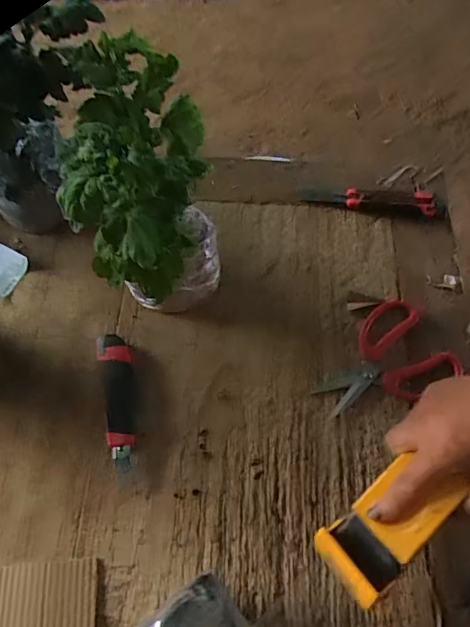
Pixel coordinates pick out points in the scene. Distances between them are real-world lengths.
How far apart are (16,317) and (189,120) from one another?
1.079 ft

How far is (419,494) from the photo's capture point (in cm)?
37.9

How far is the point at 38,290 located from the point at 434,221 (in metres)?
0.572

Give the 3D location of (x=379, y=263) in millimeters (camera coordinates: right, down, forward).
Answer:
(203, -70, 684)

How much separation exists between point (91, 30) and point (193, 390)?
1.272 ft

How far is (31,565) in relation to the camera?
50.3cm

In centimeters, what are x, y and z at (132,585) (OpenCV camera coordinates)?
(-10.6, 27.9, 50.0)

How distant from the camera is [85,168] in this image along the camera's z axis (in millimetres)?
396

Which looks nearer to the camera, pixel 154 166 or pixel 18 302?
pixel 154 166

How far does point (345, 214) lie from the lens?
71.4cm

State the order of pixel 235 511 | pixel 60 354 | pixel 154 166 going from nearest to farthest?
pixel 154 166, pixel 235 511, pixel 60 354

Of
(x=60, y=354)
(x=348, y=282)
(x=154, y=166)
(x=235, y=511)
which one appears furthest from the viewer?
(x=348, y=282)

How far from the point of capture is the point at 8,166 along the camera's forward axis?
22.57 inches

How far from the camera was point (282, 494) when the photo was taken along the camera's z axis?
1.787ft

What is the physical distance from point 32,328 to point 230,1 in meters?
2.068

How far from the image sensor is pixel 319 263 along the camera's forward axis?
674mm

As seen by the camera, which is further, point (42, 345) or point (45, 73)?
point (42, 345)

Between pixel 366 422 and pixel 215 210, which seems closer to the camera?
pixel 366 422

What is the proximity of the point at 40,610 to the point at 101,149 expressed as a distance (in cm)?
45.1

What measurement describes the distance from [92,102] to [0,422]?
14.48 inches

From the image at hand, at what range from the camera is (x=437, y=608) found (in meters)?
0.497

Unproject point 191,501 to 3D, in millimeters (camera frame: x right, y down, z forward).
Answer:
(-48, 208, 537)

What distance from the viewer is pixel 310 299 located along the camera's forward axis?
657 mm
